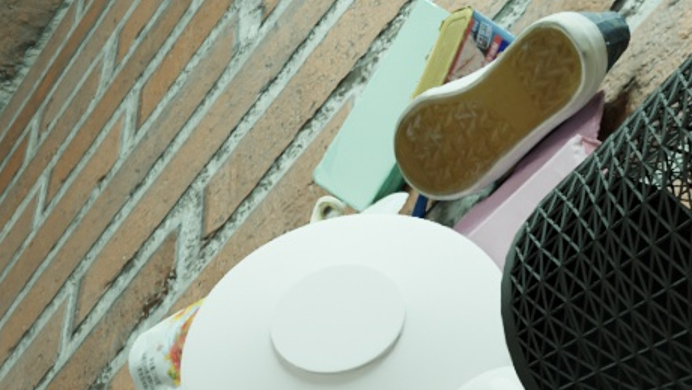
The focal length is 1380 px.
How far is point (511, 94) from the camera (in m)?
0.995
